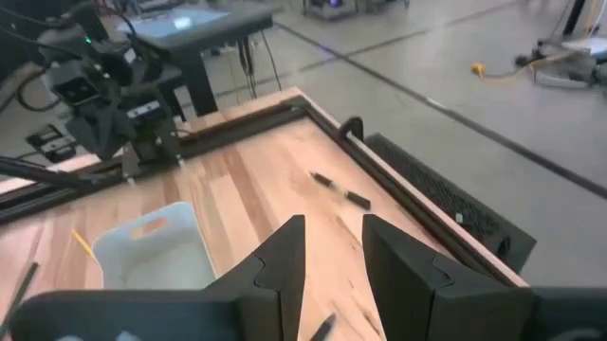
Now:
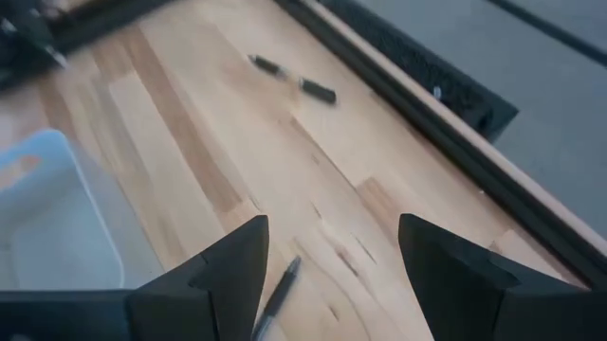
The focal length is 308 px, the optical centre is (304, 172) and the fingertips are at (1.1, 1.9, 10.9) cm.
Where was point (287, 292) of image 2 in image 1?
[323, 338]
